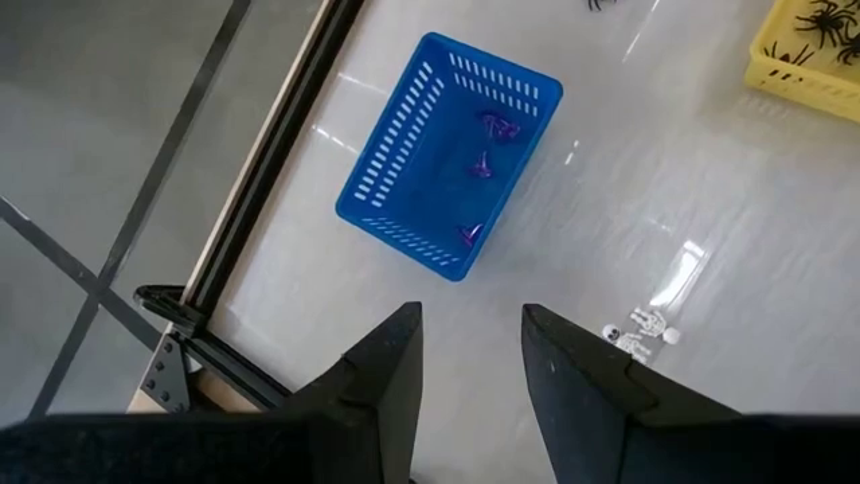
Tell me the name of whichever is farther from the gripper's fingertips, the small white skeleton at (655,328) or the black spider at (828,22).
the black spider
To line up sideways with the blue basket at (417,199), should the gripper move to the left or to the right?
left
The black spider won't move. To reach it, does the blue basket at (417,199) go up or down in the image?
up
